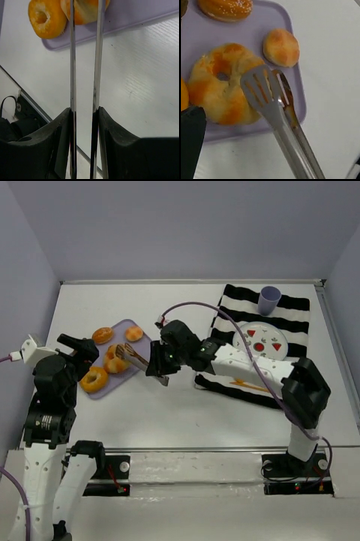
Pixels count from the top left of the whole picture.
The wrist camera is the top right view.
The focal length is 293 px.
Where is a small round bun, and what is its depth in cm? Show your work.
Position in the image: (281, 47)
Opposite edges: (262, 48), (299, 48)
Size in the image = 299 − 262 = 37 px
Actual size ≈ 6.0 cm
Distance = focal length × actual size ÷ size in the image = 293 × 6.0 ÷ 37 = 47.5 cm
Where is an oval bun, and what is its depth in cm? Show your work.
Position in the image: (225, 0)
Opposite edges: (197, 1), (252, 1)
Size in the image = 252 − 197 = 55 px
Actual size ≈ 7.8 cm
Distance = focal length × actual size ÷ size in the image = 293 × 7.8 ÷ 55 = 41.6 cm
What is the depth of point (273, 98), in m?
0.320
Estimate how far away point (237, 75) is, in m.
0.367
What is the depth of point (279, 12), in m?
0.524
